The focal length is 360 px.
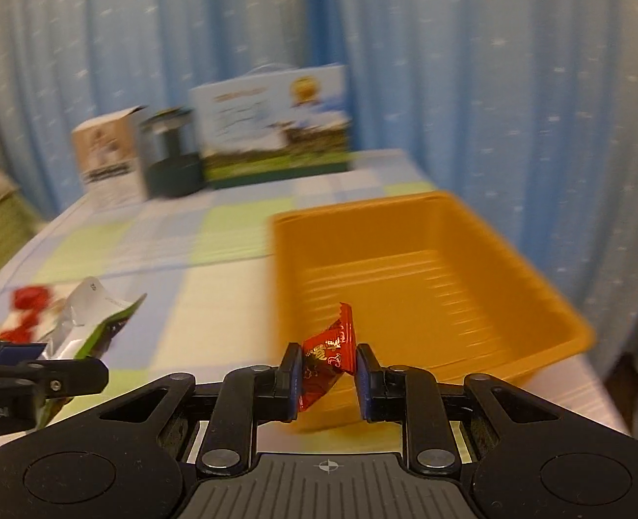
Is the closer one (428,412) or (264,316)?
(428,412)

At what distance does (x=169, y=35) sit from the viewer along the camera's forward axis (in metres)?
0.796

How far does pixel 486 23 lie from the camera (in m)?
0.626

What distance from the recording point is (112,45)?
834 millimetres

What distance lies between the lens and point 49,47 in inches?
35.04

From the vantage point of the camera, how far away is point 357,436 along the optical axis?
0.788 feet

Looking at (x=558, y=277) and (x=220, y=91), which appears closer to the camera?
(x=220, y=91)

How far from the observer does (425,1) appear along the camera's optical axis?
63.5cm

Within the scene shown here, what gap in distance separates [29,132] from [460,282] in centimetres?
158.8

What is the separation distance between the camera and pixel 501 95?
703 mm

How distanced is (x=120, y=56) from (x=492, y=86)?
3.298ft

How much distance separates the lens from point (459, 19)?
63.9 centimetres

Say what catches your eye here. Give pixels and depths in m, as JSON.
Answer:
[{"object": "red wrapper", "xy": [329, 357], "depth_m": 0.135}, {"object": "orange tray", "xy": [570, 318], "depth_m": 0.218}]

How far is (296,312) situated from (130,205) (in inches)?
20.97

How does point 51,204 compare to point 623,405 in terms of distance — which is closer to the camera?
point 623,405

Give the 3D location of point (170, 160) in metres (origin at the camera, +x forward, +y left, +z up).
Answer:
(0.667, 0.292, 0.193)

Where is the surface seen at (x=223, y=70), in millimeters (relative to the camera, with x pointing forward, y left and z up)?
(867, 256, 500)

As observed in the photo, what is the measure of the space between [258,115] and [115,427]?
0.635 m
